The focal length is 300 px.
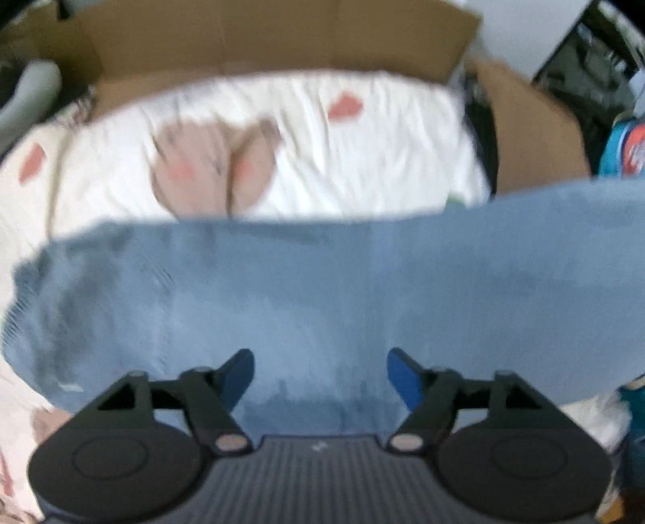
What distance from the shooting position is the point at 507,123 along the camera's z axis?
1.109 feet

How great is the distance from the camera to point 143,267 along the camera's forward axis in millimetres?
311

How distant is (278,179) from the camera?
0.389 meters

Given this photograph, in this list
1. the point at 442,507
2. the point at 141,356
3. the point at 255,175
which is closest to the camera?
the point at 442,507

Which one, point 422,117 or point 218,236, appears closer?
point 218,236

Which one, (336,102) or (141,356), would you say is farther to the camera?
(336,102)

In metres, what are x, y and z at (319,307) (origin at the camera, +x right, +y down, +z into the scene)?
(-0.001, 0.034, 0.330)

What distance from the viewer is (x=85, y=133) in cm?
37.6

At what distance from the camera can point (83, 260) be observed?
0.948 feet

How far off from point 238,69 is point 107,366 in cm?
56.4

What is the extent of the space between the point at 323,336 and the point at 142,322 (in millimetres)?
211

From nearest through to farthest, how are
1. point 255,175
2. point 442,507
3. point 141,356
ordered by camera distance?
point 442,507 → point 141,356 → point 255,175

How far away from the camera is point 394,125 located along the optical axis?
438 millimetres

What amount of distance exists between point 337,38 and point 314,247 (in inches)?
16.34

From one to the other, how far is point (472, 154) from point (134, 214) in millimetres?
543

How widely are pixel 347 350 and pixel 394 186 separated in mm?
242

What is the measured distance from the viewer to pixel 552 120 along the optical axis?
1.187 ft

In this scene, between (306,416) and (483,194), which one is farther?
(483,194)

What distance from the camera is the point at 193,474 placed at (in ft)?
0.153

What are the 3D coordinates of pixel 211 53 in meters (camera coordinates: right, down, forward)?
(-0.223, -0.460, 0.452)

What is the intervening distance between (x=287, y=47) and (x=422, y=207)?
40.6cm

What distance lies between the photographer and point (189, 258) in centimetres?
32.2

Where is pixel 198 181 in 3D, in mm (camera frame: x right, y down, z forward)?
(-168, -132, 374)
